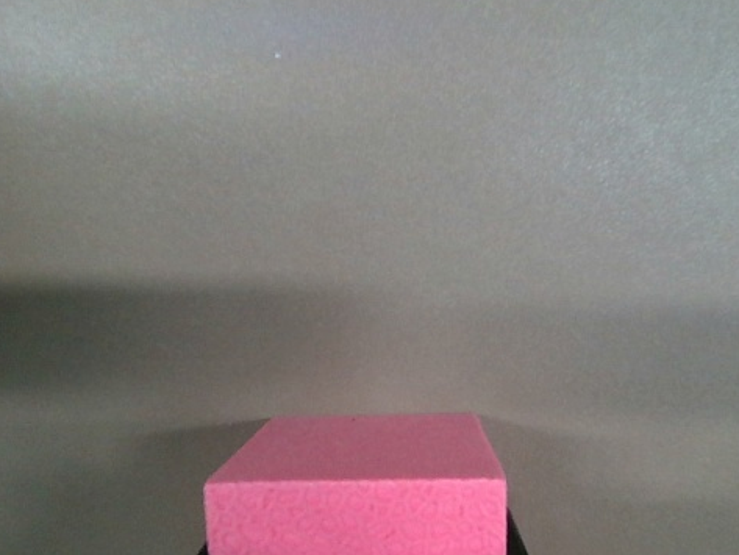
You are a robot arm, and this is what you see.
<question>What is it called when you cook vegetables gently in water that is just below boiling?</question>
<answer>Simmering</answer>
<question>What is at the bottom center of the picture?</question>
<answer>It is a pink block with straight edges.</answer>
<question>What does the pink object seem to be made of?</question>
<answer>Foam</answer>
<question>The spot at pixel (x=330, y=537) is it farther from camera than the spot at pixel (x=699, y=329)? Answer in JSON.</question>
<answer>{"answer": false}</answer>
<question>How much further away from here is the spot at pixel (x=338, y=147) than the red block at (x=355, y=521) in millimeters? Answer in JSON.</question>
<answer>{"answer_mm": 46}</answer>
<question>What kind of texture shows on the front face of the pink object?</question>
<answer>Small, bumpy, squiggly shapes</answer>
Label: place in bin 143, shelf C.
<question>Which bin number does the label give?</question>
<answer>Bin 143</answer>
